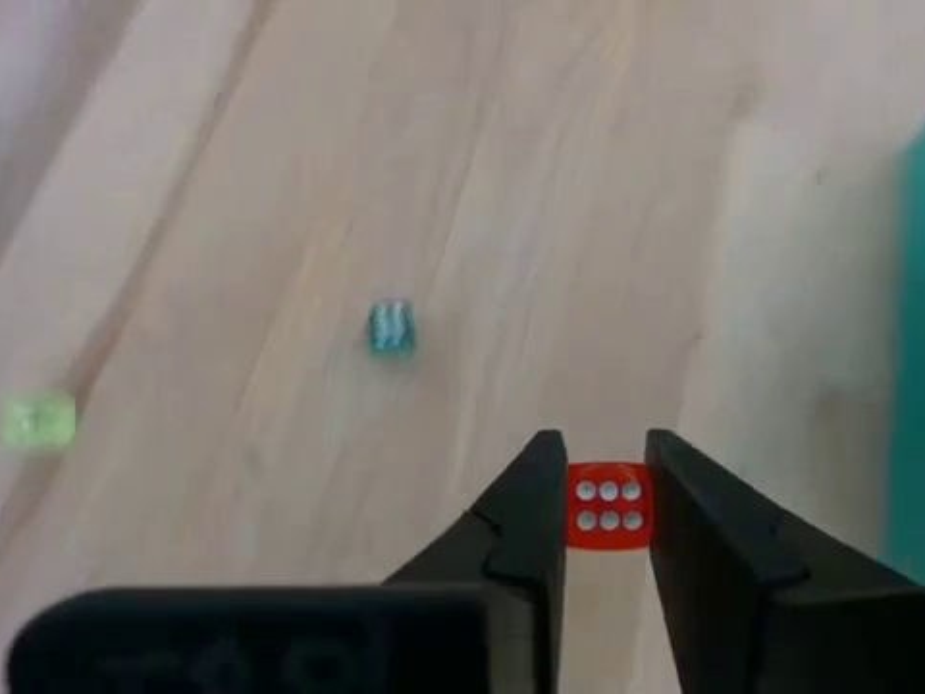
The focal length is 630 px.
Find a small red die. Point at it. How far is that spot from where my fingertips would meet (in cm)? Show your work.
Where the fingertips would meet: pixel (601, 459), depth: about 10.9 cm
Small red die: pixel (606, 506), depth: about 9.9 cm
Forward = object depth - fingertip depth = 9.9 - 10.9 = -1.0 cm
Right of the fingertips: about 0.0 cm
Down from the fingertips: about 0.6 cm
Straight-line distance = sqrt(forward^2 + right^2 + down^2) = sqrt((-1.0)^2 + 0.0^2 + 0.6^2) = 1.2 cm
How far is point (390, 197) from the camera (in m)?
0.23
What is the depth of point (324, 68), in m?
0.24
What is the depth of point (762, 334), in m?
0.23
